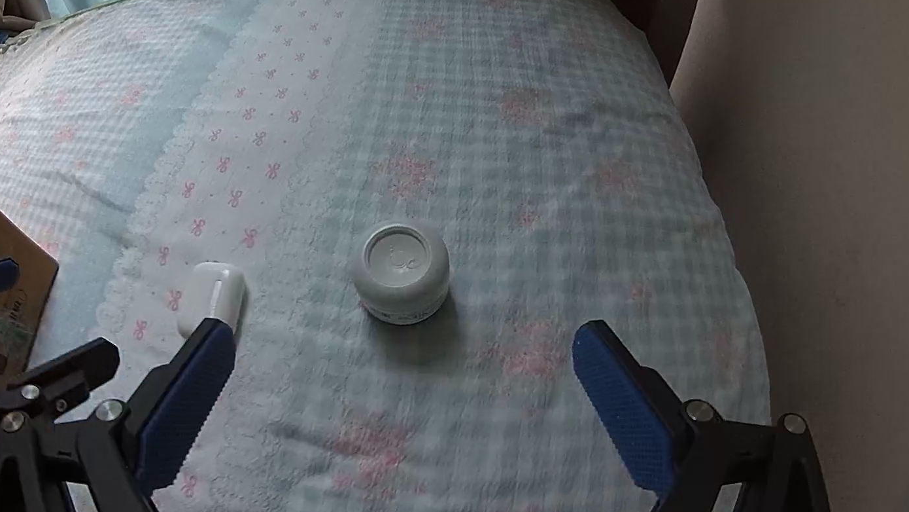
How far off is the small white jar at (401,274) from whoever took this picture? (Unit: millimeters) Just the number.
211
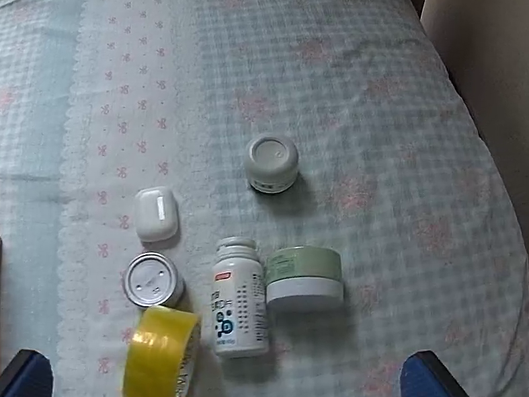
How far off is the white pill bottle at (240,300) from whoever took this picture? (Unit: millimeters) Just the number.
354
